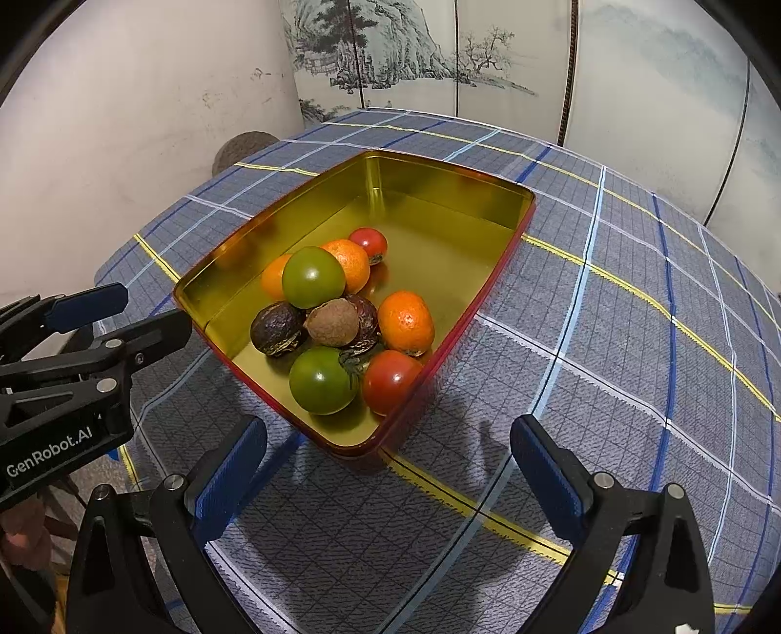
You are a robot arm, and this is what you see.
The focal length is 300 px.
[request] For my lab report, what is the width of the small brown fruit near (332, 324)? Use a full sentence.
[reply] The small brown fruit near (332, 324) has a width of 2.7 centimetres.
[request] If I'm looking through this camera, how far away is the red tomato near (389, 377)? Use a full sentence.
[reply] The distance between the lens and the red tomato near (389, 377) is 14.6 centimetres.
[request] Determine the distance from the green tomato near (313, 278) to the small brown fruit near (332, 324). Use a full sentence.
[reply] The Euclidean distance from the green tomato near (313, 278) to the small brown fruit near (332, 324) measures 3.0 centimetres.
